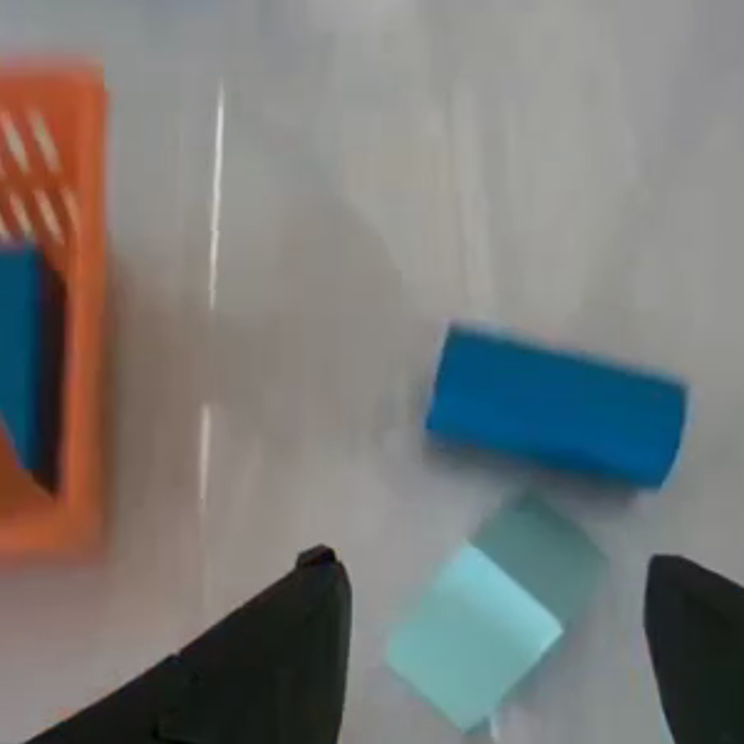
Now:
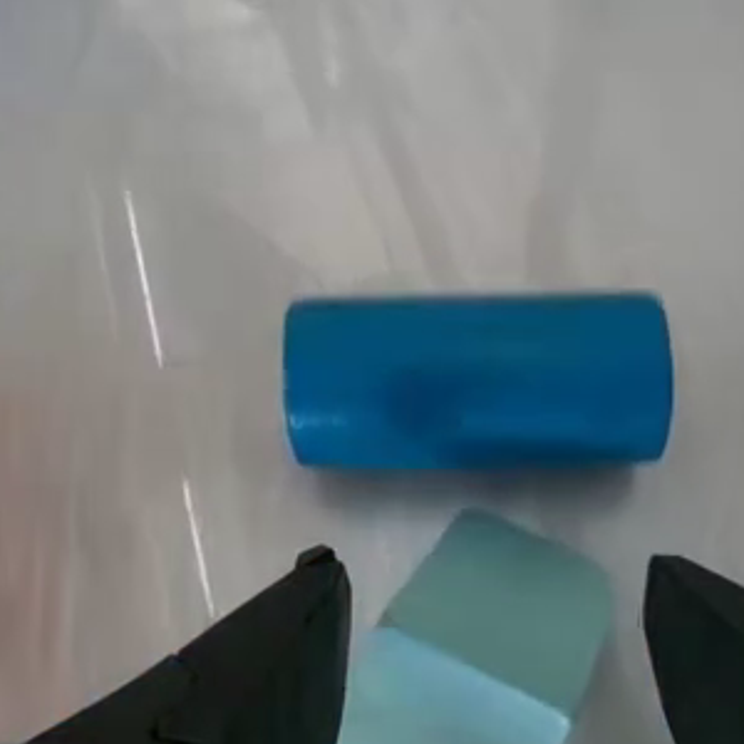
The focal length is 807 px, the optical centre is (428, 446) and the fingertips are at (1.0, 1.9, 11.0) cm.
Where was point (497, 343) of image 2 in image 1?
[576, 390]
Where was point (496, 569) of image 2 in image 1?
[536, 531]
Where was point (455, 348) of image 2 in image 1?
[549, 386]
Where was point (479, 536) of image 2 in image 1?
[526, 510]
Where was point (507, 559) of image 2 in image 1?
[544, 527]
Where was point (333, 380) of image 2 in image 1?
[467, 385]
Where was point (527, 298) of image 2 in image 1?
[600, 364]
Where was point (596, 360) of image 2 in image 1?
[634, 417]
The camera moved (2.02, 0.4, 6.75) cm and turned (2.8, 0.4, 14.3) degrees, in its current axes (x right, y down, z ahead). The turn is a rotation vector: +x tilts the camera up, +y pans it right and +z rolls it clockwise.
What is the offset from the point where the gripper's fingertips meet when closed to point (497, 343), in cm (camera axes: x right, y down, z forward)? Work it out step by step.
Same point in image 1: (576, 390)
Lens distortion: small
Without the rotation = (576, 390) rotated by (-2.8, -0.4, -14.3) degrees = (556, 395)
Parallax in x = 556 - 497 = 59 px
Pixels from centre = 556 - 428 = 128 px
Depth = (focal length * move right - pixels from centre * move ahead) / parallax = (807 * 2.02 - 128 * 6.75) / 59 = (1630.14 - 864) / 59 = 766.14 / 59 = 13.0 cm
Right of the camera = (x - centre x) * depth / focal length = (497 - 428) * 13.0 / 807 = 1.1 cm
Down from the camera = (y - centre y) * depth / focal length = (343 - 446) * 13.0 / 807 = -1.7 cm
Offset = (right, down, depth) - fingertips = (1.1, -1.7, 13.0) - (1.0, 1.9, 11.0) = (0.1, -3.6, 2.0) cm
Between the fingers? no
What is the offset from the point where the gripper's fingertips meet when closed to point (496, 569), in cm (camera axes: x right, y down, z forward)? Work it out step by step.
Same point in image 1: (536, 531)
Lens distortion: small
Without the rotation = (536, 531) rotated by (-2.8, -0.4, -14.3) degrees = (554, 542)
Parallax in x = 554 - 496 = 58 px
Pixels from centre = 554 - 428 = 126 px
Depth = (focal length * move right - pixels from centre * move ahead) / parallax = (807 * 2.02 - 126 * 6.75) / 58 = (1630.14 - 850.5) / 58 = 779.64 / 58 = 13.4 cm
Right of the camera = (x - centre x) * depth / focal length = (496 - 428) * 13.4 / 807 = 1.1 cm
Down from the camera = (y - centre y) * depth / focal length = (569 - 446) * 13.4 / 807 = 2.0 cm
Offset = (right, down, depth) - fingertips = (1.1, 2.0, 13.4) - (1.0, 1.9, 11.0) = (0.1, 0.1, 2.4) cm
Between the fingers? no
